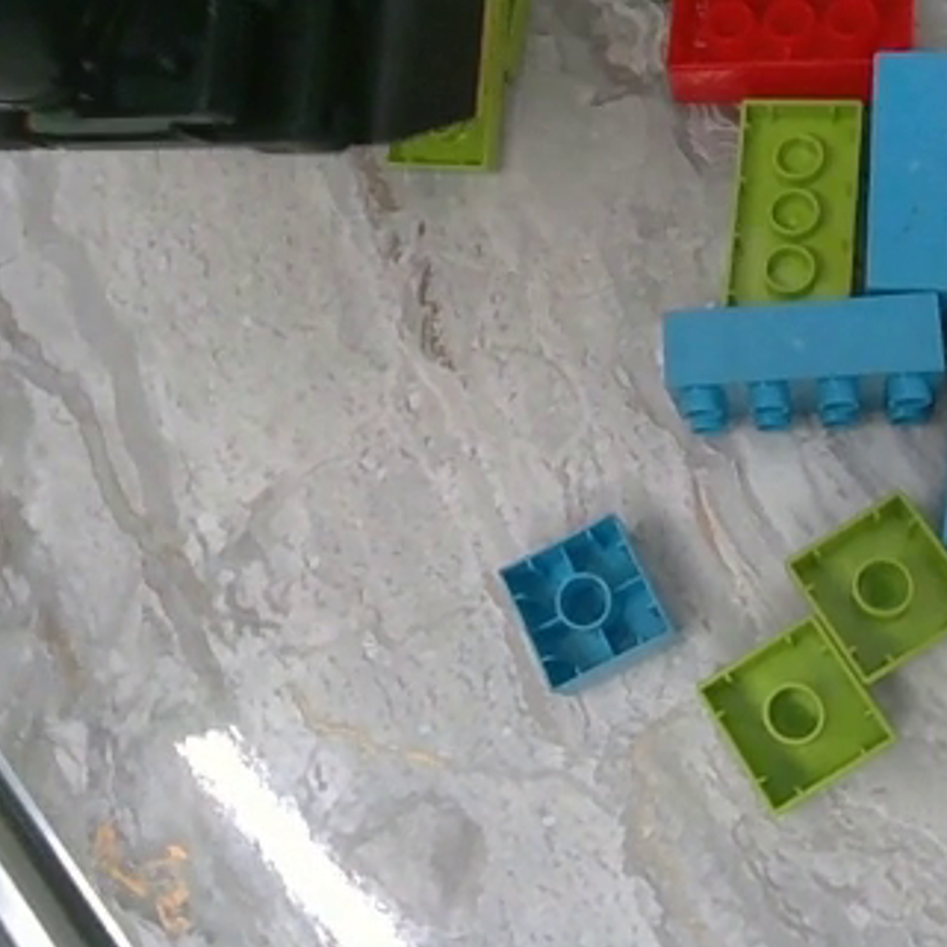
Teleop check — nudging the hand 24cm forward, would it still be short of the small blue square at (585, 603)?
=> No.
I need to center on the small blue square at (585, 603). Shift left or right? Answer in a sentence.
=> That's right.
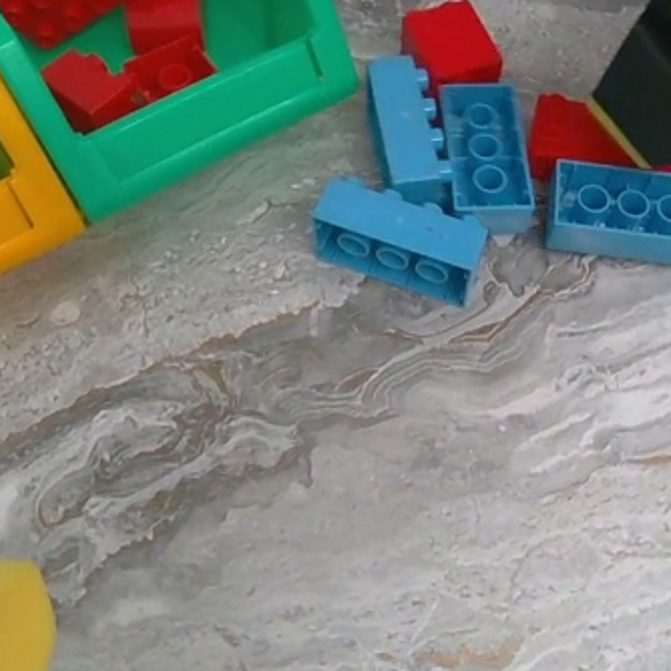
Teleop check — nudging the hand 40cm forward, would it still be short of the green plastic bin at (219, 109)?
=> No.
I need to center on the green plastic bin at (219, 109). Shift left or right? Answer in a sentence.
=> That's left.
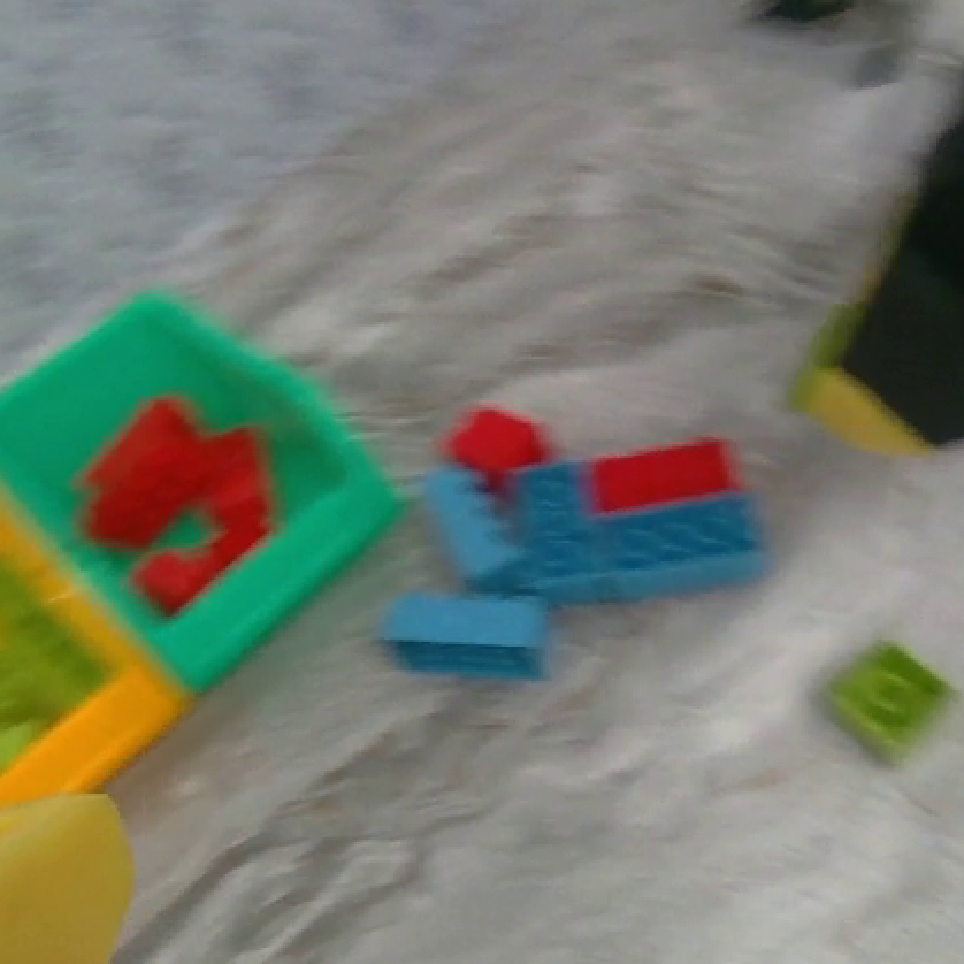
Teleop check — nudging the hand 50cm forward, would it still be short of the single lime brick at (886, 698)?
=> No.
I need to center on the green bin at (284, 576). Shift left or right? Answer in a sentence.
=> That's left.
